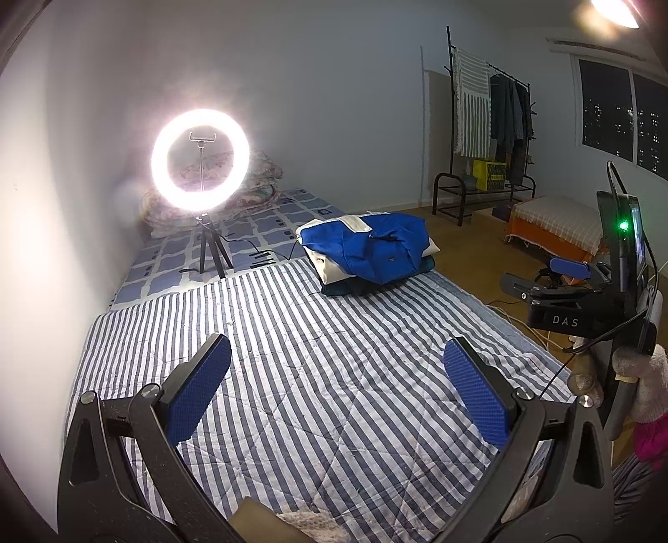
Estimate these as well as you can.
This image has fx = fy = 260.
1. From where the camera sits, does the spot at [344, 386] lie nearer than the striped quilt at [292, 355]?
Yes
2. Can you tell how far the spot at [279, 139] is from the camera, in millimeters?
1651mm
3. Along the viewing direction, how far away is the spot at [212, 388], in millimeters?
92mm
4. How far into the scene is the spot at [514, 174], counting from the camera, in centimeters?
220.6cm
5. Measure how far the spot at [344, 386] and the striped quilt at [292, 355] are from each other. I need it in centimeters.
12.2cm
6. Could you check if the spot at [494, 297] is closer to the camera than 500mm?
No
